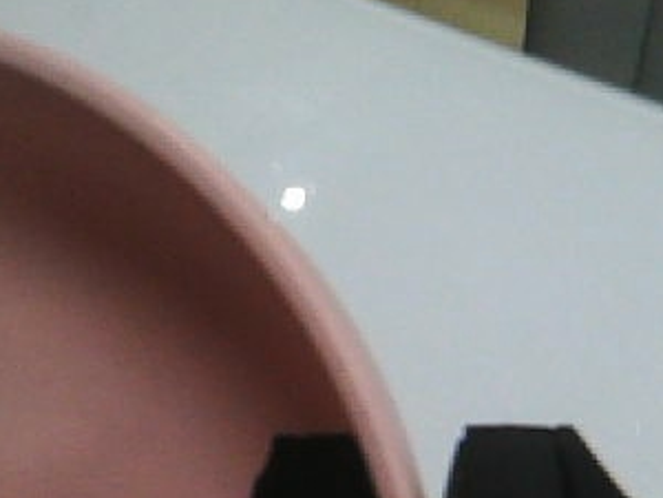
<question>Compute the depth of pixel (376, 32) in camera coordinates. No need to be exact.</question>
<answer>0.71 metres</answer>
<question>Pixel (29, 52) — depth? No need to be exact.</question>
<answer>0.11 metres</answer>
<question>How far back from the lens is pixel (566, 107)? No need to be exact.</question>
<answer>0.65 metres</answer>
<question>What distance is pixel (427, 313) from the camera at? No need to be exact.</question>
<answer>0.48 metres</answer>
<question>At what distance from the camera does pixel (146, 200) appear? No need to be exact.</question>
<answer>0.13 metres</answer>
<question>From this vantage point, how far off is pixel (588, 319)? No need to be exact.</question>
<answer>0.49 metres</answer>
